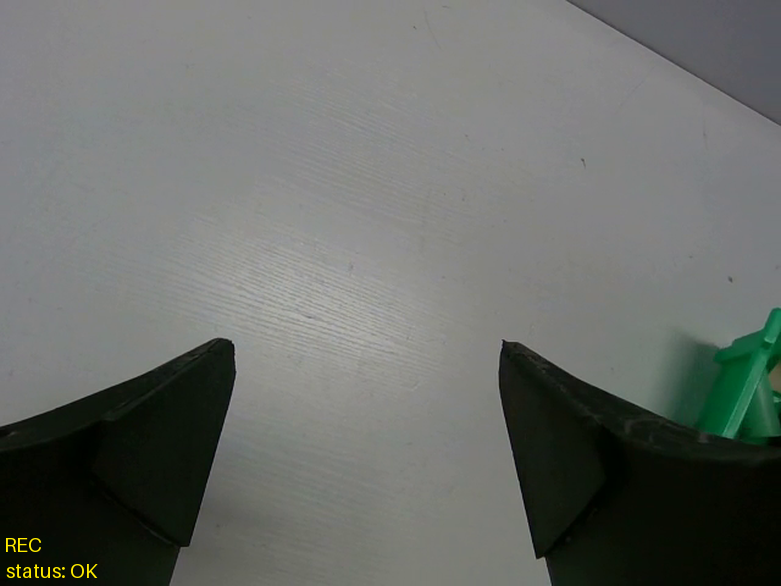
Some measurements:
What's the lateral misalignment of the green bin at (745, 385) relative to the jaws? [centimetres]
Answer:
29.6 cm right
